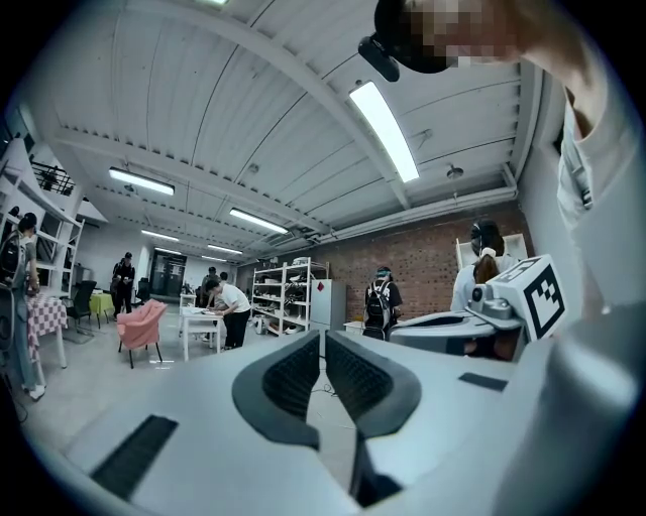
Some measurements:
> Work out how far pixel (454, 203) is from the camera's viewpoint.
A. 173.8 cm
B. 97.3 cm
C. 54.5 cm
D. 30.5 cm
A.
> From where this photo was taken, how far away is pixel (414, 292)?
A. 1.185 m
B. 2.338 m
B.
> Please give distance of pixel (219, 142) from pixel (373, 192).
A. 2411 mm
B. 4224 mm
A.
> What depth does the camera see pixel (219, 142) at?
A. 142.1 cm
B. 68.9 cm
A.
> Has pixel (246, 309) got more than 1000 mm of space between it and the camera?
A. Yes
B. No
A.
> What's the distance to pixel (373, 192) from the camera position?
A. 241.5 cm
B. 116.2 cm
A.
